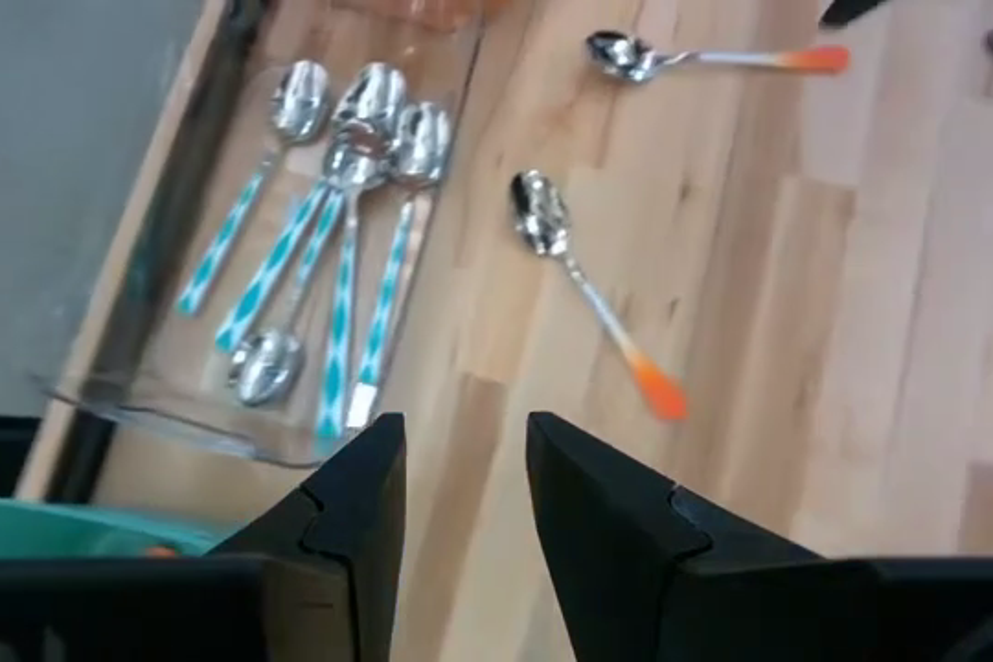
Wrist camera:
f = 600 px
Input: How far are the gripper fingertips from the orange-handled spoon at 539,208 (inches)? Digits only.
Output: 10.6
